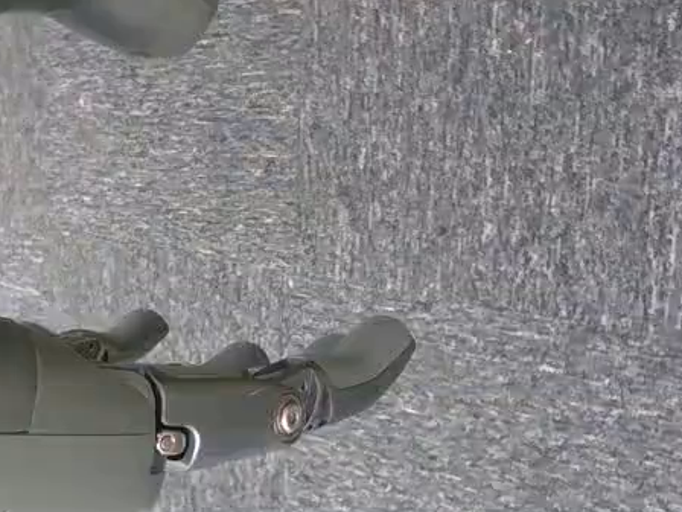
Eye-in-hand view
Tell me the distance from the viewpoint to pixel [79, 217]. Give it in inches. Just the number. 34.2
So how far away from us is pixel [405, 479] in this picture? Give it in inches. Just the number. 26.1
Tell me the distance from the viewpoint to pixel [207, 134]. Give it in inches. Just the number. 28.9
Out of pixel [681, 470] and pixel [238, 133], which is closer in? pixel [681, 470]
